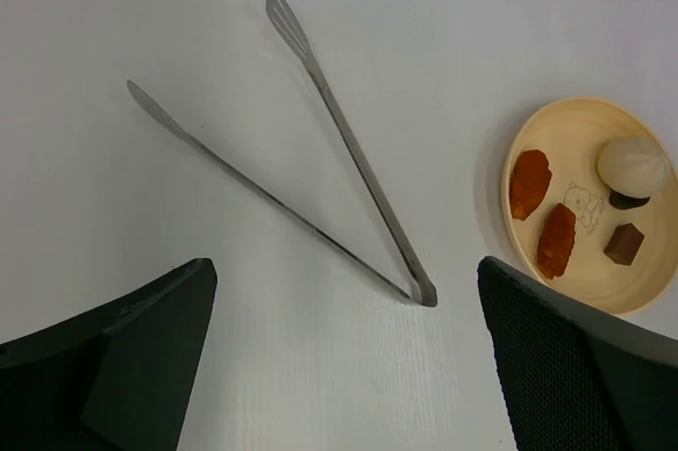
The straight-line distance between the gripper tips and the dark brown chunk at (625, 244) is 364 mm.
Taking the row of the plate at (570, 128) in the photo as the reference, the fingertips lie below it.
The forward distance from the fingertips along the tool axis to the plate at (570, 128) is 254 mm.
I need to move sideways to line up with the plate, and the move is 214 mm to the right.
